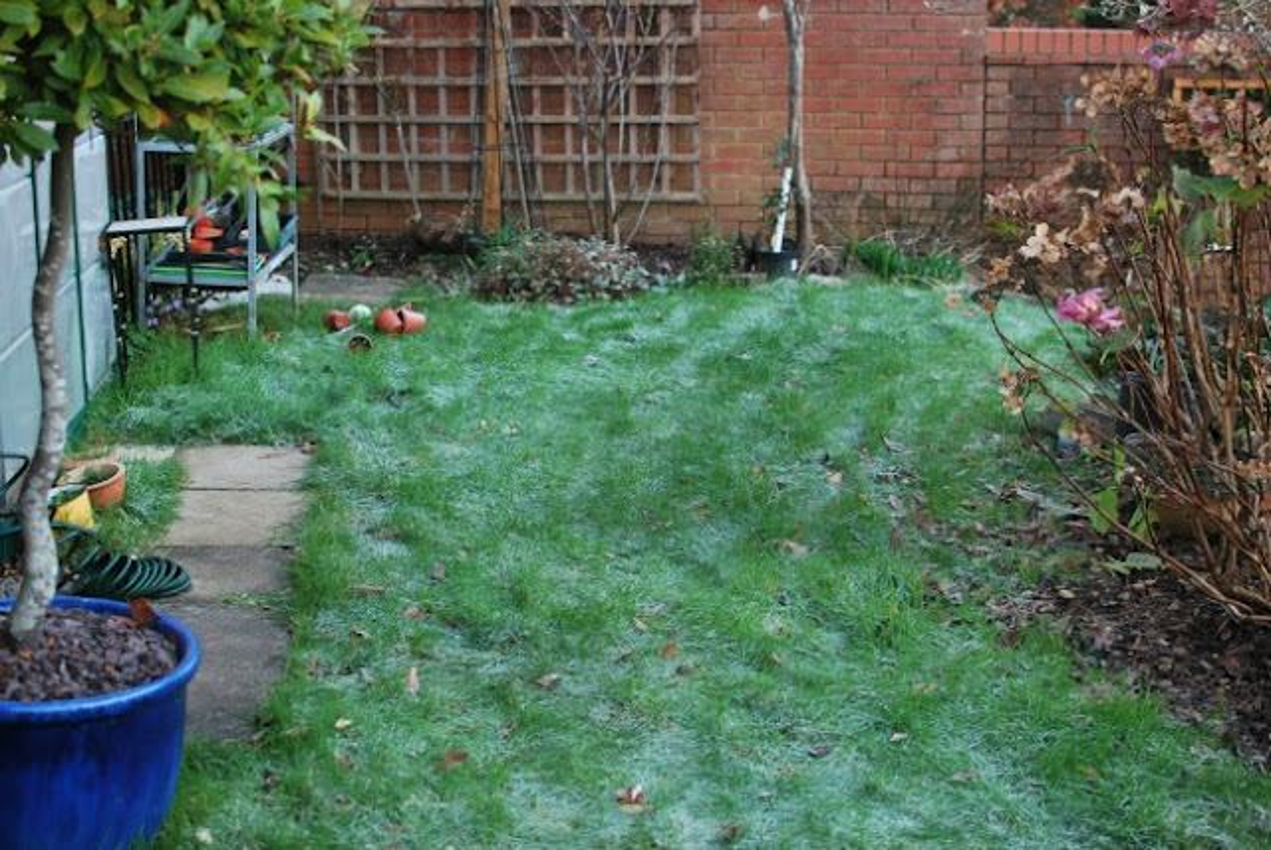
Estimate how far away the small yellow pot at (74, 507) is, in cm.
504.3
